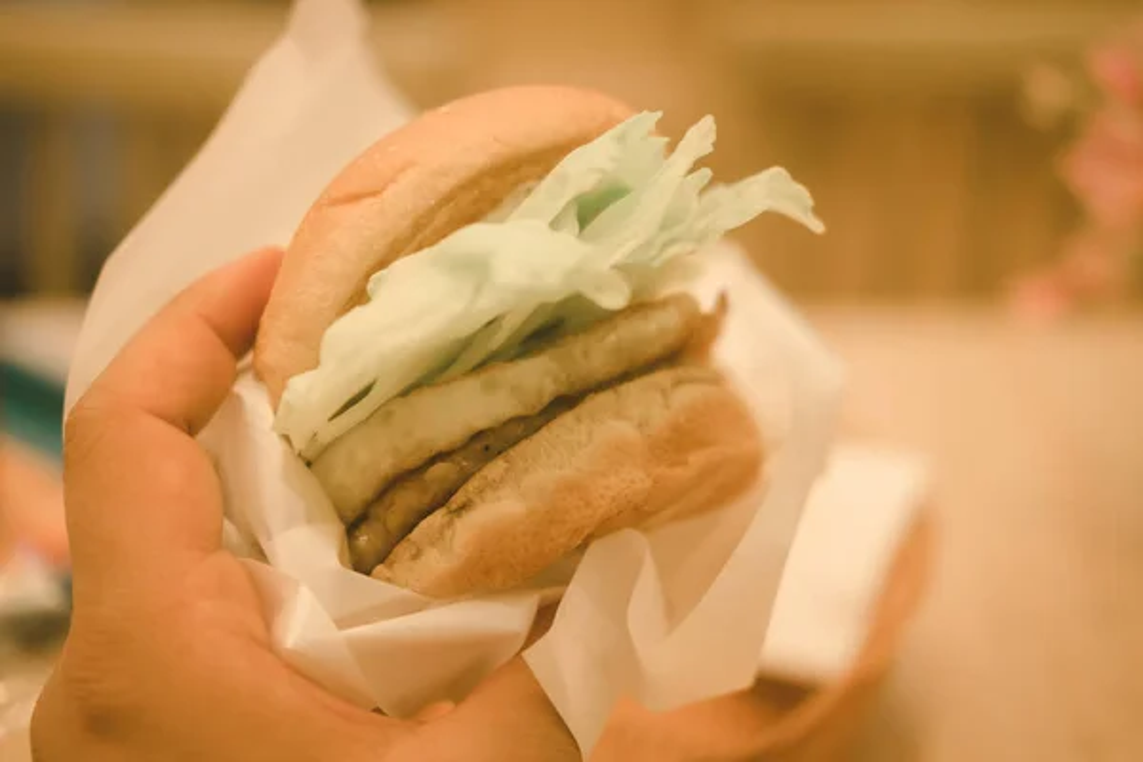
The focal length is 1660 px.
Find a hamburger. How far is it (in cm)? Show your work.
Position in the image: (513, 338)
Edges: (349, 559), (703, 120)
Size in pixels = sqrt((703 - 349)^2 + (559 - 120)^2) = 564 px
Real size ≈ 11.3 cm
Distance = focal length * real size / size in pixels = 1660 * 11.3 / 564 = 33.3 cm
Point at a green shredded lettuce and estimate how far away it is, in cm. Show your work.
Position in the image: (530, 273)
Edges: (279, 406), (782, 170)
Size in pixels = sqrt((782 - 279)^2 + (406 - 170)^2) = 556 px
Real size ≈ 11.0 cm
Distance = focal length * real size / size in pixels = 1660 * 11.0 / 556 = 32.8 cm
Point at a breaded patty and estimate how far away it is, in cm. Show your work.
Position in the image: (496, 401)
Edges: (320, 481), (698, 305)
Size in pixels = sqrt((698 - 320)^2 + (481 - 305)^2) = 417 px
Real size ≈ 8.3 cm
Distance = focal length * real size / size in pixels = 1660 * 8.3 / 417 = 33.0 cm
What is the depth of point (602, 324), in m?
0.344
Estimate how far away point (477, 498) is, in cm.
32.8
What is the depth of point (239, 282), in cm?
35.4
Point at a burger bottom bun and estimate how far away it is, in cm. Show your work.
Position in the image: (587, 484)
Edges: (374, 576), (747, 408)
Size in pixels = sqrt((747 - 374)^2 + (576 - 408)^2) = 409 px
Real size ≈ 8.2 cm
Distance = focal length * real size / size in pixels = 1660 * 8.2 / 409 = 33.3 cm
